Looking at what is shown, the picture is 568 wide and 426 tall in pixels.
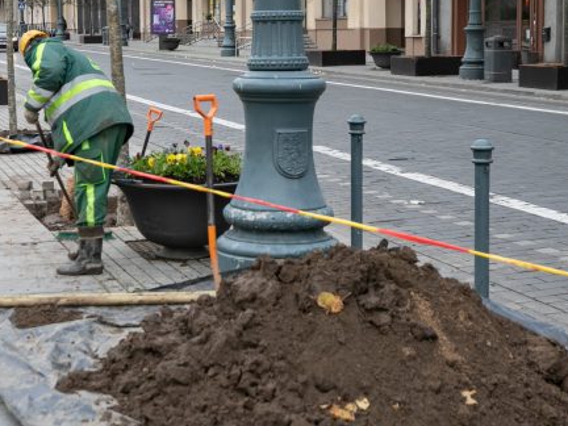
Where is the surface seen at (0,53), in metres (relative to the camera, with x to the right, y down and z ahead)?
(-13.79, -7.77, 56.88)

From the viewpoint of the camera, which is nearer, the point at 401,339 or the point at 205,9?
the point at 401,339

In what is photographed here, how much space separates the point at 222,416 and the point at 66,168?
8.32 meters

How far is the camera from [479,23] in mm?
30128

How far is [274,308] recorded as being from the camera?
5106mm

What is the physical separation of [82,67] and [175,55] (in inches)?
1677

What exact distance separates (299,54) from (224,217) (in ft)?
3.75

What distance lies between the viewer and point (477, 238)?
606cm

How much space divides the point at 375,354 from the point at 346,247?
0.74 metres

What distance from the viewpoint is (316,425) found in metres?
4.51

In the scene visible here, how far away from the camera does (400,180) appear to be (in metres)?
12.2

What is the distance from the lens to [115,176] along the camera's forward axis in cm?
834

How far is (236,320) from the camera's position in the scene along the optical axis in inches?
198

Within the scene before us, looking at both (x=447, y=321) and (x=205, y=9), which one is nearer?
(x=447, y=321)

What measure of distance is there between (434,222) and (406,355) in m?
4.94

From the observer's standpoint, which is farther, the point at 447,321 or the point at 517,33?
the point at 517,33

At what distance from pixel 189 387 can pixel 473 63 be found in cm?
2606

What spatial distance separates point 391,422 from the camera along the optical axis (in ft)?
14.9

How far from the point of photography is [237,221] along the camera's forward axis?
21.6 feet

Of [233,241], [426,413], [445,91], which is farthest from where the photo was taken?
[445,91]

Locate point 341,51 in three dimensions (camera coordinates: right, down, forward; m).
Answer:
(1.88, -5.29, 38.80)

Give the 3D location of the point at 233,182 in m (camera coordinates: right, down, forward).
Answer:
(-0.35, -0.21, 8.06)

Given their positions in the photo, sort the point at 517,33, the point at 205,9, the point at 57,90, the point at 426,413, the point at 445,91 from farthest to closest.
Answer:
1. the point at 205,9
2. the point at 517,33
3. the point at 445,91
4. the point at 57,90
5. the point at 426,413
